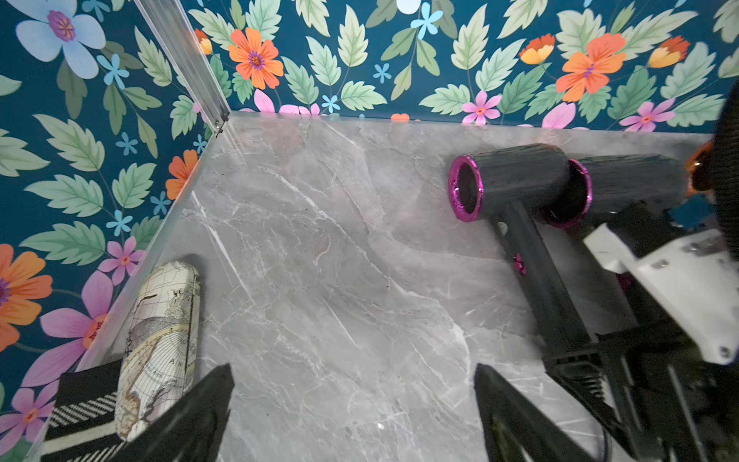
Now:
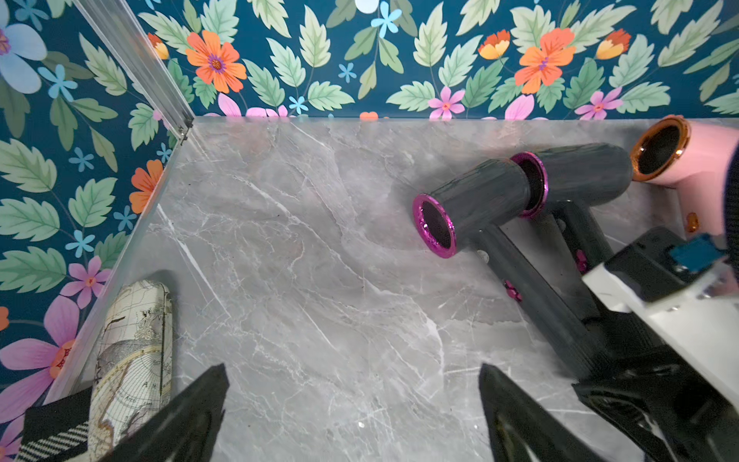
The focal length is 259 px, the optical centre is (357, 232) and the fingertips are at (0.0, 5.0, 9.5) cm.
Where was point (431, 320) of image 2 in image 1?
[458, 326]
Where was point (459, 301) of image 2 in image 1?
[488, 309]
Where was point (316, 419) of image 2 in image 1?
[335, 415]
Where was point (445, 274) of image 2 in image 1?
[475, 280]
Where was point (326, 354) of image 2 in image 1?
[348, 351]
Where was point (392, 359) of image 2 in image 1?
[415, 363]
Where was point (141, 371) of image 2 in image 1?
[169, 348]
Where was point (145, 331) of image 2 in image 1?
[174, 309]
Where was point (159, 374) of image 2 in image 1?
[185, 353]
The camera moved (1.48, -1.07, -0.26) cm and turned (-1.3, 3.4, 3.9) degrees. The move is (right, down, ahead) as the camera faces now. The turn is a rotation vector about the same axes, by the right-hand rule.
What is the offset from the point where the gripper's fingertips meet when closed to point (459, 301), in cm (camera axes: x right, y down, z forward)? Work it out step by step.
Same point in image 1: (488, 309)
Lens distortion: small
Corrected for the turn = (488, 309) rotated by (1.3, -3.4, -3.9) degrees = (473, 292)
Parallax in x = 473 - 459 = 14 px
Pixels from centre = 473 - 357 = 116 px
Depth = (focal length * move right - pixels from centre * move ahead) / parallax = (259 * 1.48 - 116 * (-0.26)) / 14 = (383.32 - (-30.16)) / 14 = 413.48 / 14 = 29.5 cm
Right of the camera: about 11.6 cm
Down from the camera: about 7.4 cm
Offset = (right, down, depth) - fingertips = (11.6, 7.4, 29.5) - (0.0, 5.0, 9.5) = (11.6, 2.4, 20.0) cm
Would closing now pinch that exact spot? no
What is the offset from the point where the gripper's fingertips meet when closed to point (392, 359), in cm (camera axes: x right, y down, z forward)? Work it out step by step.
Same point in image 1: (415, 363)
Lens distortion: small
Corrected for the turn = (415, 363) rotated by (1.3, -3.4, -3.9) degrees = (407, 351)
Parallax in x = 407 - 392 = 15 px
Pixels from centre = 407 - 357 = 50 px
Depth = (focal length * move right - pixels from centre * move ahead) / parallax = (259 * 1.48 - 50 * (-0.26)) / 15 = (383.32 - (-13)) / 15 = 396.32 / 15 = 26.4 cm
Right of the camera: about 3.5 cm
Down from the camera: about 12.2 cm
Offset = (right, down, depth) - fingertips = (3.5, 12.2, 26.4) - (0.0, 5.0, 9.5) = (3.5, 7.2, 16.9) cm
Would closing now pinch that exact spot? no
